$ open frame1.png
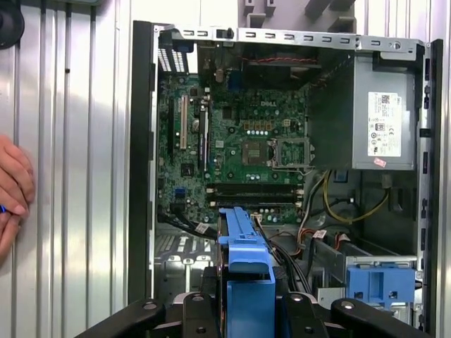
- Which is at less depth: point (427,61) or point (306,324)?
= point (306,324)
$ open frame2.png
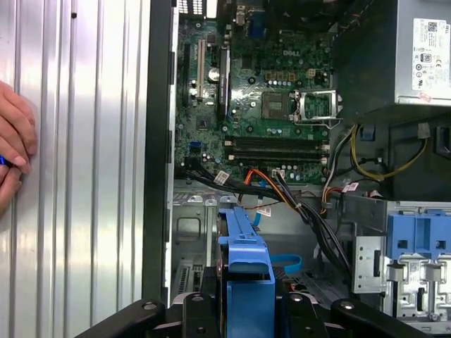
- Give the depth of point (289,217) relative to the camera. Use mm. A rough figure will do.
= 456
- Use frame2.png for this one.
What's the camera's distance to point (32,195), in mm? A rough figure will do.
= 423
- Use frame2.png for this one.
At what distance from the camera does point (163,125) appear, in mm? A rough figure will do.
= 266
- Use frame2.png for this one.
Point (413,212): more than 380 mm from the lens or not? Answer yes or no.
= No
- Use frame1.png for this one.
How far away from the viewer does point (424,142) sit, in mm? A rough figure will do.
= 333
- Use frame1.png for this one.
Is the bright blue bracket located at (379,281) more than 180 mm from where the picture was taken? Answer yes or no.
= Yes
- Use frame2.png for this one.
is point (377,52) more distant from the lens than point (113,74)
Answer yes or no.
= No
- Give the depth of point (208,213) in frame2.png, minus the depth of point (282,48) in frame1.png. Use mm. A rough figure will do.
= 104
